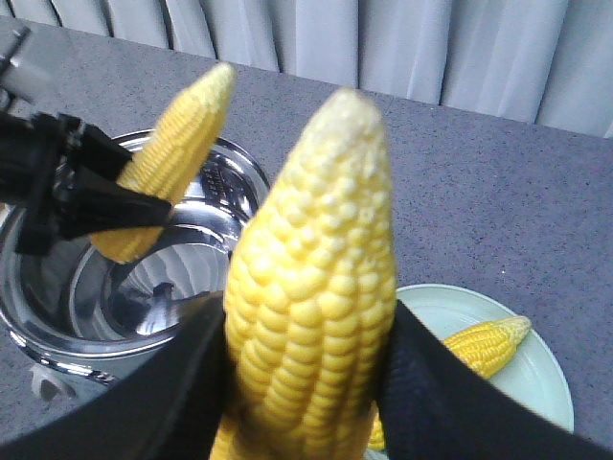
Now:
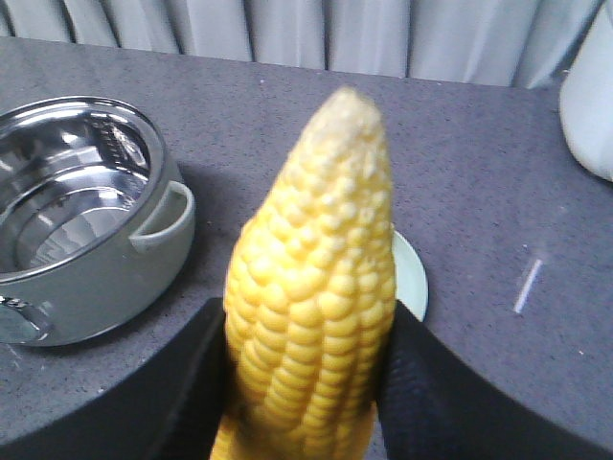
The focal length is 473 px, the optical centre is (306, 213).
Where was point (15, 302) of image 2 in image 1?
[103, 375]
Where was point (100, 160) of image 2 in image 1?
[203, 197]
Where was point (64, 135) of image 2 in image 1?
hidden
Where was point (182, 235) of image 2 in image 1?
hidden
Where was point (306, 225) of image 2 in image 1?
moved
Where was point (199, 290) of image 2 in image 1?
hidden
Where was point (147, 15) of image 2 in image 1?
[260, 30]
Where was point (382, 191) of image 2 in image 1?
moved
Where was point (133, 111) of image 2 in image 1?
[249, 160]
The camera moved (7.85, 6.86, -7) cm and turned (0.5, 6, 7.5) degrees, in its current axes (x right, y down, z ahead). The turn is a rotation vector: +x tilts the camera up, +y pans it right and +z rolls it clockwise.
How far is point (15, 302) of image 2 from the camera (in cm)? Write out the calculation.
Match in image 1: (103, 375)
Lens distortion: small
With the camera's turn undone = (103, 375) rotated by (-0.5, -6, -7.5) degrees = (66, 418)
Disparity in y = 418 - 302 = 116 px
Pixels from centre = 418 - 213 = 205 px
Depth = (focal length × move down - pixels from centre × move ahead) / disparity = (473 × 6.86 - 205 × (-7)) / 116 = (3244.78 - (-1435)) / 116 = 4679.78 / 116 = 40.3 cm
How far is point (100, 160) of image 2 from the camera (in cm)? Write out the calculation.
Match in image 1: (203, 197)
Lens distortion: small
With the camera's turn undone = (203, 197) rotated by (-0.5, -6, -7.5) degrees = (149, 218)
Disparity in y = 218 - 160 = 58 px
Pixels from centre = 218 - 213 = 5 px
Depth = (focal length × move down - pixels from centre × move ahead) / disparity = (473 × 6.86 - 5 × (-7)) / 58 = (3244.78 - (-35)) / 58 = 3279.78 / 58 = 56.5 cm
